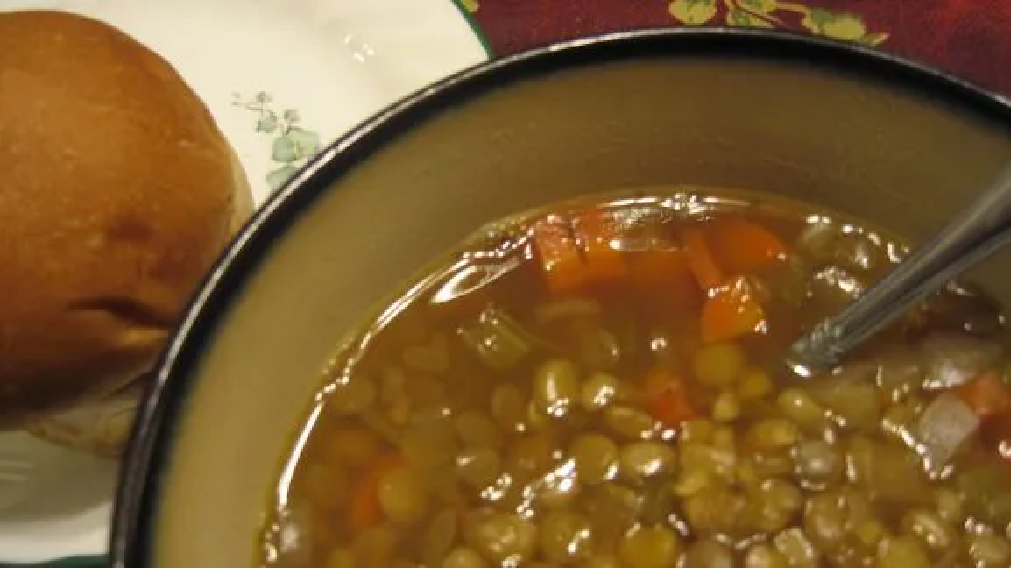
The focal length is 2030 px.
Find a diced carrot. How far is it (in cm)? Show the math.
Pixel: (579, 249)
Edges: (535, 244), (624, 258)
Apparent span = √((624 - 535)² + (258 - 244)²) = 90 px
True span ≈ 1.4 cm
Depth = focal length × true span / apparent span = 2030 × 1.4 / 90 = 31.6 cm
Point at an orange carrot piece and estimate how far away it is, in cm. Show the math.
Pixel: (745, 244)
Edges: (710, 237), (785, 255)
Apparent span = √((785 - 710)² + (255 - 237)²) = 77 px
True span ≈ 1.2 cm
Depth = focal length × true span / apparent span = 2030 × 1.2 / 77 = 31.6 cm
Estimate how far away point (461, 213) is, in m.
0.31
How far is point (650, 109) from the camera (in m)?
0.30
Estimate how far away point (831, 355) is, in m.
0.30
